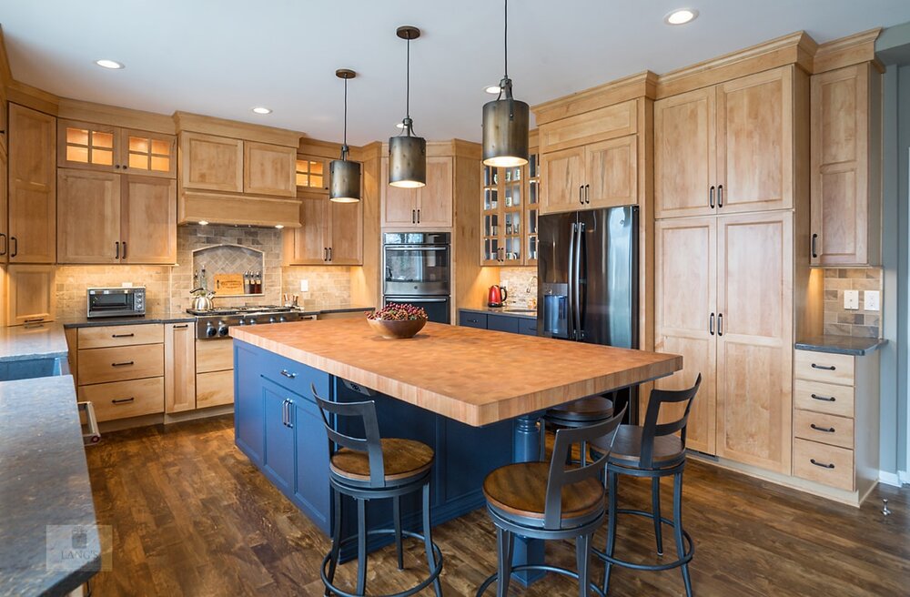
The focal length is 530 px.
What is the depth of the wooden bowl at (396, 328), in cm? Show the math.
Edges: (367, 323), (426, 322)
Physical size ≈ 30.4 cm
Apparent size = √((426 − 367)² + (323 − 322)²) = 59 px
Depth = focal length × physical size / apparent size = 530 × 30.4 / 59 = 273.1 cm
